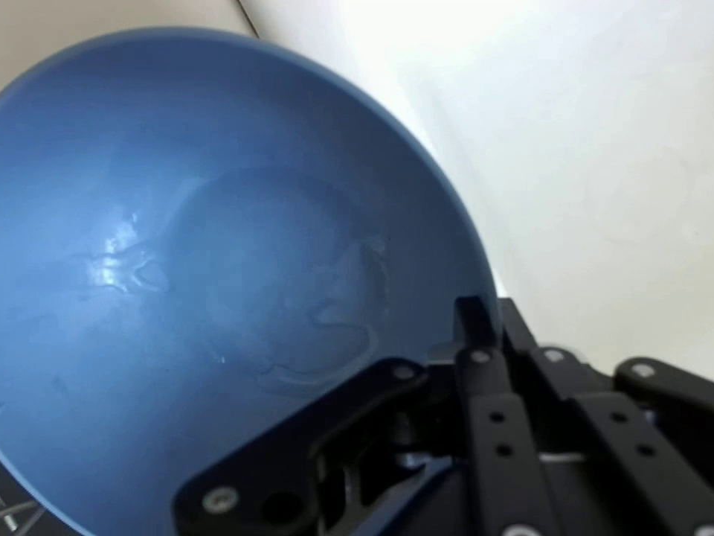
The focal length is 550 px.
[request] I'm trying to figure out how much farther back the spot at pixel (630, 278) is than the blue bowl near (207, 245). Any idea (centimeters)? Answer in a sentence.
[reply] From the viewpoint, the spot at pixel (630, 278) is farther than the blue bowl near (207, 245) by approximately 20.9cm.
[request] I'm trying to figure out how much farther back the spot at pixel (664, 131) is than the spot at pixel (352, 391). Any idea (centimeters)? Answer in a sentence.
[reply] From the viewpoint, the spot at pixel (664, 131) is farther than the spot at pixel (352, 391) by approximately 29.6cm.
[request] I'm trying to figure out how much farther back the spot at pixel (213, 275) is than the spot at pixel (148, 139). Any idea (centimeters)? Answer in a sentence.
[reply] From the viewpoint, the spot at pixel (213, 275) is farther than the spot at pixel (148, 139) by approximately 3.3cm.
[request] Which is farther from the spot the photo was taken from, the spot at pixel (705, 258) or the spot at pixel (114, 163)? Answer in a sentence.
[reply] Given the spot at pixel (705, 258) and the spot at pixel (114, 163), the farther one from the lens is the spot at pixel (705, 258).
